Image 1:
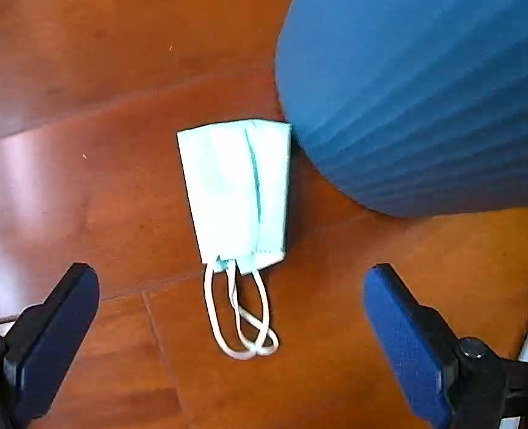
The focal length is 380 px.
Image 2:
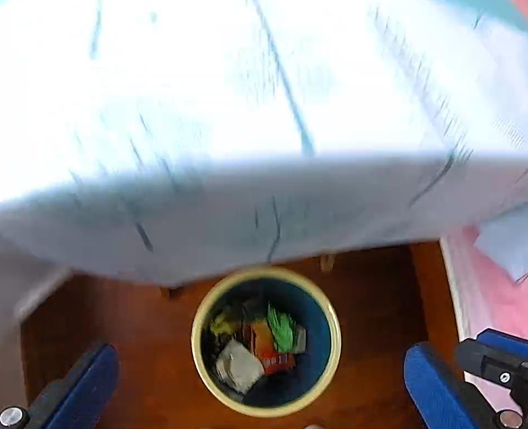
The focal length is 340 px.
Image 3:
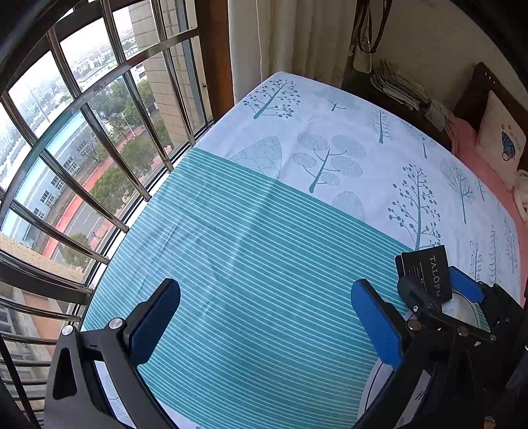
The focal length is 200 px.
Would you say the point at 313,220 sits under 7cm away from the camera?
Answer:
No
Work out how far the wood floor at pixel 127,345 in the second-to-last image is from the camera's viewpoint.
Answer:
68.3cm
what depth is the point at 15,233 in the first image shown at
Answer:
19.9cm
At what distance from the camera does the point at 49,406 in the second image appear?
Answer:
6.5cm
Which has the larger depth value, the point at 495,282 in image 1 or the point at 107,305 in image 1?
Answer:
The point at 495,282 in image 1
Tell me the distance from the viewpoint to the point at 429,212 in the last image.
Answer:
18.1cm
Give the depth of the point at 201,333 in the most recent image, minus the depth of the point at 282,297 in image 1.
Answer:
-9.7cm
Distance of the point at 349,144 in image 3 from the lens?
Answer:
21.4cm
